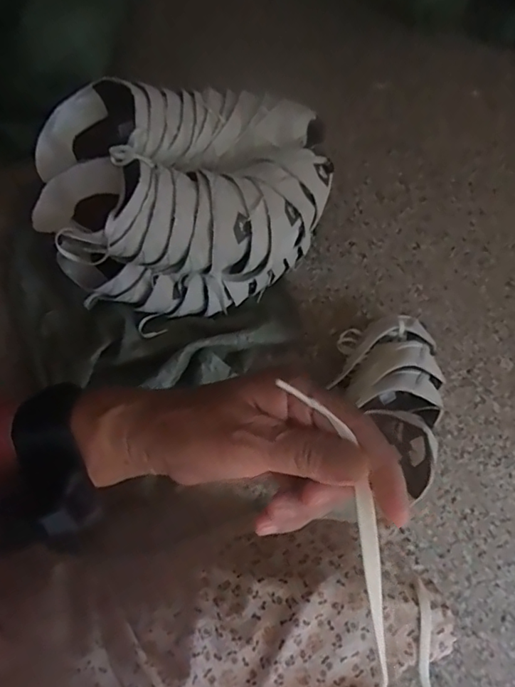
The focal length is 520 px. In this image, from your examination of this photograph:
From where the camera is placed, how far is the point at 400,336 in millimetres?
840

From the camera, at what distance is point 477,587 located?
2.557 ft

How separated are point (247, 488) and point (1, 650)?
573 millimetres

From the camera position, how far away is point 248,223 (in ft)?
2.540

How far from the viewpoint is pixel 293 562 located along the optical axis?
40.8 centimetres

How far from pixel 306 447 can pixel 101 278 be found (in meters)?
0.735

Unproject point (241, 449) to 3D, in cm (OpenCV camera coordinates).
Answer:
(-0.8, 5.0, 24.4)

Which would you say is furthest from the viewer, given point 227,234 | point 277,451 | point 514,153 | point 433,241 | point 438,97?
point 438,97

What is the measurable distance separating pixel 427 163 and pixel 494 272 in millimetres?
322

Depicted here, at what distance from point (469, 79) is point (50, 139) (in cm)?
108.8

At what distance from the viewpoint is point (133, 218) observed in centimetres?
74.4

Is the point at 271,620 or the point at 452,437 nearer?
the point at 271,620

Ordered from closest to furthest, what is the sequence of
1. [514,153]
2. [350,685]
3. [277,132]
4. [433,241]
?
1. [350,685]
2. [277,132]
3. [433,241]
4. [514,153]

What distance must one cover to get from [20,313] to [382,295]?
27.80 inches

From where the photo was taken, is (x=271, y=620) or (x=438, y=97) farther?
(x=438, y=97)

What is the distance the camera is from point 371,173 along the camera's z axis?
1158 millimetres

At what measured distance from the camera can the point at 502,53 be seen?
1.424m

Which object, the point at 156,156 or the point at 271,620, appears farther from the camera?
the point at 156,156

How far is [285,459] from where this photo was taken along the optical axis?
0.239 metres

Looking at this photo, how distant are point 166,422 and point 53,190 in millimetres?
699

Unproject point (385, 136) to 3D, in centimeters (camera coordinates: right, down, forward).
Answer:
(30.7, -49.3, 123.5)

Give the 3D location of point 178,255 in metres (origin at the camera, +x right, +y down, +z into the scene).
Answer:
(-0.120, -0.134, 0.788)

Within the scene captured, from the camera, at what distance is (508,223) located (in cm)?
111.2
